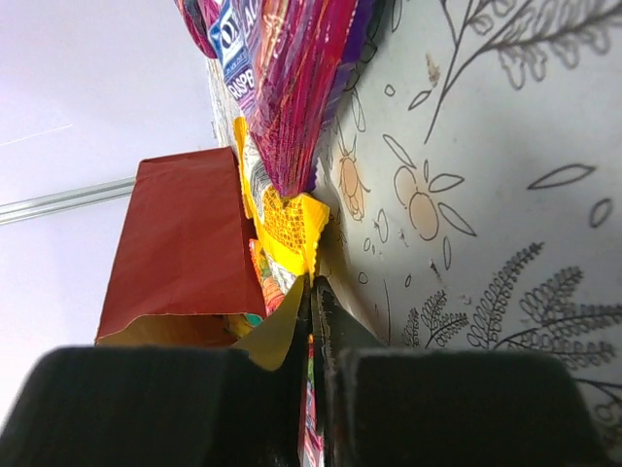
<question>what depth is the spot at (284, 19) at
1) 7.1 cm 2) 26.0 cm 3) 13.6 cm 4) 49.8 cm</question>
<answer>1</answer>
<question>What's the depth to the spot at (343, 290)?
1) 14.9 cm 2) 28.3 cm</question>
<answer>1</answer>
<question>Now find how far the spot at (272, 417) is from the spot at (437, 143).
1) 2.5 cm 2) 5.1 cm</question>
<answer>2</answer>
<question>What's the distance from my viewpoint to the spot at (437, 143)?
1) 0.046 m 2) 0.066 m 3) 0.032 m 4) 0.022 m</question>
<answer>2</answer>
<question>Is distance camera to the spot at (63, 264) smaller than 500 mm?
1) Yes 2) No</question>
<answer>2</answer>
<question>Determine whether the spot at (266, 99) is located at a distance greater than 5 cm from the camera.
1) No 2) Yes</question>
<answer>2</answer>
